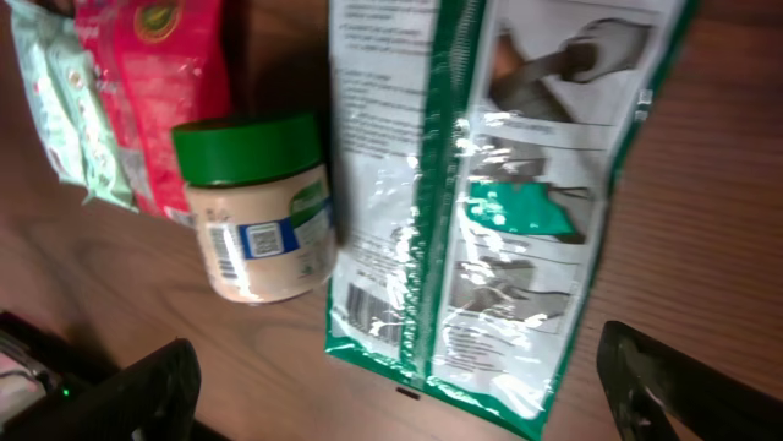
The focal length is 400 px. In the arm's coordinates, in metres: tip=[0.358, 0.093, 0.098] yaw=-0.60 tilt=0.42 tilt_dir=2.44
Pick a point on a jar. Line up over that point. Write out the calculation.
Jar: pixel (253, 172)
Where the gripper would land: (475, 226)
Offset right in the image ≈ -0.086 m
Offset up in the image ≈ 0.023 m
Image right, in the arm's axes = (cos(yaw), sin(yaw)) = (cos(-0.60), sin(-0.60)) = (0.825, -0.565)
Image up, in the arm's axes = (-sin(yaw), cos(yaw)) = (0.565, 0.825)
Move = offset right × image right + offset up × image up = -0.086 × (0.825, -0.565) + 0.023 × (0.565, 0.825) = (-0.058, 0.068) m
Target = tip + move = (0.358, 0.093) + (-0.058, 0.068) = (0.300, 0.161) m
Distance to move = √((-0.058)² + 0.068²) = 0.089 m
Lined up before the move (within 0.02 m)? 0.089 ≥ 0.02, so no
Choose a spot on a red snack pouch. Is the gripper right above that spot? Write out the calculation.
Red snack pouch: pixel (151, 38)
Where the gripper would land: (475, 226)
Offset right in the image ≈ -0.163 m
Offset up in the image ≈ 0.077 m
Image right, in the arm's axes = (cos(yaw), sin(yaw)) = (cos(-0.60), sin(-0.60)) = (0.825, -0.565)
Image up, in the arm's axes = (-sin(yaw), cos(yaw)) = (0.565, 0.825)
Move = offset right × image right + offset up × image up = -0.163 × (0.825, -0.565) + 0.077 × (0.565, 0.825) = (-0.091, 0.156) m
Target = tip + move = (0.358, 0.093) + (-0.091, 0.156) = (0.267, 0.249) m
Distance to move = √((-0.091)² + 0.156²) = 0.181 m
Lined up (within 0.02 m)? 0.181 ≥ 0.02, so no
